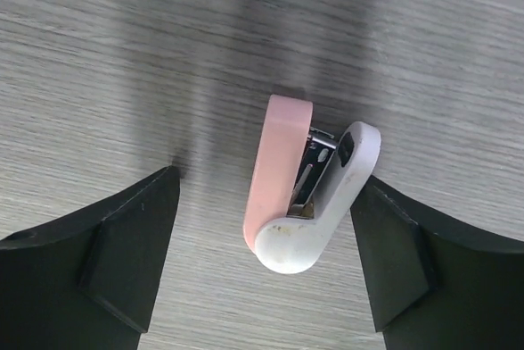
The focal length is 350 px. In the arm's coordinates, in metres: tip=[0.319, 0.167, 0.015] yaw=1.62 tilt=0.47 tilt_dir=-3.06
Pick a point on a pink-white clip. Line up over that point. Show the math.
Pink-white clip: at (306, 190)
Where the gripper would land: (261, 177)
Gap right in the image ≈ 0.018 m
Gap up in the image ≈ 0.001 m
Image right, in the arm's axes = (cos(yaw), sin(yaw)) = (cos(1.62), sin(1.62)) = (-0.049, 0.999)
Image up, in the arm's axes = (-sin(yaw), cos(yaw)) = (-0.999, -0.049)
Move = gap right * image right + gap up * image up = 0.018 * (-0.049, 0.999) + 0.001 * (-0.999, -0.049) = (-0.002, 0.018) m
Goal = tip + move = (0.319, 0.167) + (-0.002, 0.018) = (0.317, 0.185) m
Length of the move = sqrt((-0.002)^2 + 0.018^2) = 0.018 m
Lined up to begin with (within 0.02 m)? 0.018 < 0.02, so yes
